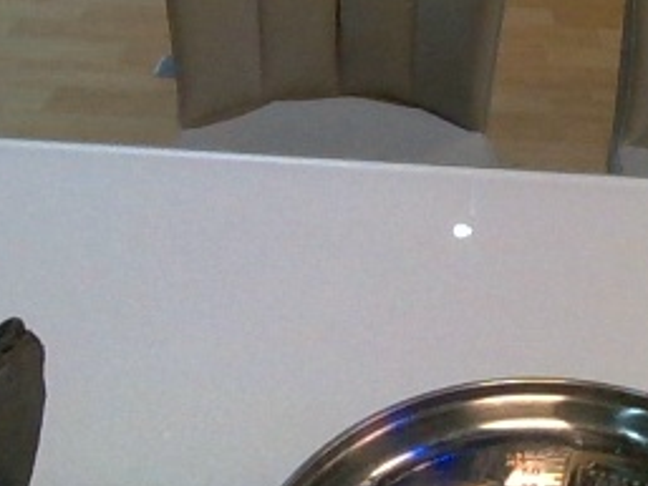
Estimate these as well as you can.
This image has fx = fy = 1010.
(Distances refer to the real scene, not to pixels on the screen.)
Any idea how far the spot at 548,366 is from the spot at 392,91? The distance is about 0.937 meters.
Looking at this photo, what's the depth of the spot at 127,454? Close to 0.578 meters.
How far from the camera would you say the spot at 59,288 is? Somewhere near 0.697 meters.
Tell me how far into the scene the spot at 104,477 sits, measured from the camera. Roughly 0.564 meters from the viewpoint.
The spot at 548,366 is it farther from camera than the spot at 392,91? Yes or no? no
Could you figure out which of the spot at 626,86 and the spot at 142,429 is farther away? The spot at 626,86 lies farther out.
